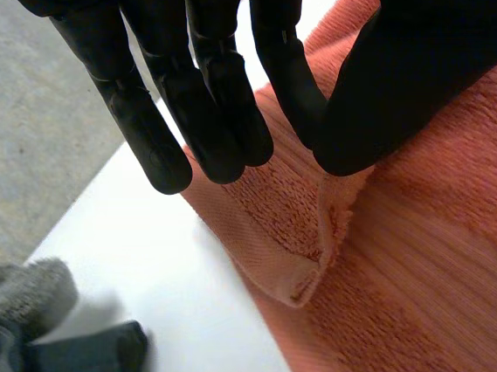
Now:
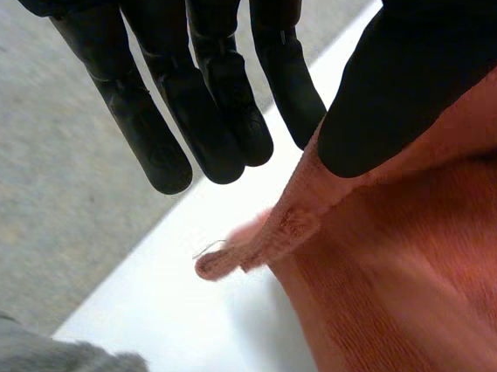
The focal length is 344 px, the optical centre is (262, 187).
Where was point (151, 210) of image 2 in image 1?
[90, 158]
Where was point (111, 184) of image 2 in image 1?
[41, 133]
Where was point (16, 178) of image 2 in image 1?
out of view
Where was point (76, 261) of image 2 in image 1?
[15, 216]
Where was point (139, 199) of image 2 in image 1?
[75, 147]
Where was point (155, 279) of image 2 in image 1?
[96, 219]
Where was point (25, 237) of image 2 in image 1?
out of view
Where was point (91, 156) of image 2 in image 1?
[13, 104]
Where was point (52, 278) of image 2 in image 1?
out of view
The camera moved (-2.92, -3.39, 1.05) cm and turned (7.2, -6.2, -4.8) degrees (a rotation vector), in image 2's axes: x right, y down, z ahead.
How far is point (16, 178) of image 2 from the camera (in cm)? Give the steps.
Same point in image 1: out of view, so can't triangulate
Depth by eye ≈ 46.8 cm
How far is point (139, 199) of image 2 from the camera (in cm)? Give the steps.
Same point in image 1: (75, 147)
Lens distortion: small
Without the rotation = (75, 147) rotated by (-7.2, 6.2, 4.8) degrees = (124, 178)
Shift in y = 178 − 199 = -21 px
Pixels from centre = 178 − 187 = -9 px
Depth = (focal length × move down − pixels from centre × move ahead) / shift = (344 × (-3.39) − (-9) × 1.05) / (-21) = (-1166.16 − (-9.45)) / (-21) = -1156.71 / (-21) = 55.1 cm
